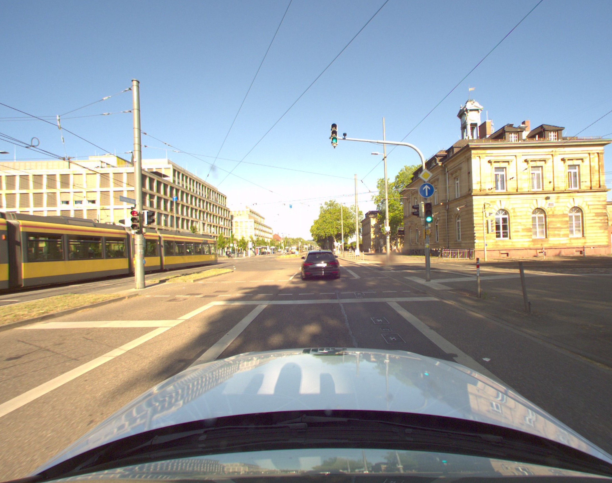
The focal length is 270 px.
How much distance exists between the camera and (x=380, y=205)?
230 feet

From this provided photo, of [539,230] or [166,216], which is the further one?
[166,216]

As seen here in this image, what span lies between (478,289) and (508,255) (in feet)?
65.2

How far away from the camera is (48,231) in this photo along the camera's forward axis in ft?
42.9

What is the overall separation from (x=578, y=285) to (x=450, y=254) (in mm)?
20516

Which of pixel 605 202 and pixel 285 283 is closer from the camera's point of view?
pixel 285 283

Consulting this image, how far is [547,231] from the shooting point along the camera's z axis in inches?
931

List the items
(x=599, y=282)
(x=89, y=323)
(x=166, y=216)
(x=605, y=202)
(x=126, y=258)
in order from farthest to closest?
(x=166, y=216)
(x=605, y=202)
(x=126, y=258)
(x=599, y=282)
(x=89, y=323)

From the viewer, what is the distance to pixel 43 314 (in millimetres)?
6543

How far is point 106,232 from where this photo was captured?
16405 mm

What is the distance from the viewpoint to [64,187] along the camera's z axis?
59.6 meters

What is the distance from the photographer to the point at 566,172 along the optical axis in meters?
23.5

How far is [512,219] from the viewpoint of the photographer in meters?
23.7

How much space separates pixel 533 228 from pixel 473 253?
5800mm

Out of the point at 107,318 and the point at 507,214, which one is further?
the point at 507,214

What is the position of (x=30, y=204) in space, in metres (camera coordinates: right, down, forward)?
(-56.69, -7.51, 59.77)

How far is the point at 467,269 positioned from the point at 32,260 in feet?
67.7

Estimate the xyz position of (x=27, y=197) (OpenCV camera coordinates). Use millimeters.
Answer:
(-57959, -8927, 60363)

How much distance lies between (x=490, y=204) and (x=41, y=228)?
99.5ft

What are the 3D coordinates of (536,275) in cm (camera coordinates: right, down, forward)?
(910, 135, 1018)

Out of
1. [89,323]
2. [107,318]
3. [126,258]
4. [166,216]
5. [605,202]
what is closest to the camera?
[89,323]

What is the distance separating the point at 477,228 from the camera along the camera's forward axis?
23.8 metres

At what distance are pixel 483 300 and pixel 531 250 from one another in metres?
22.9
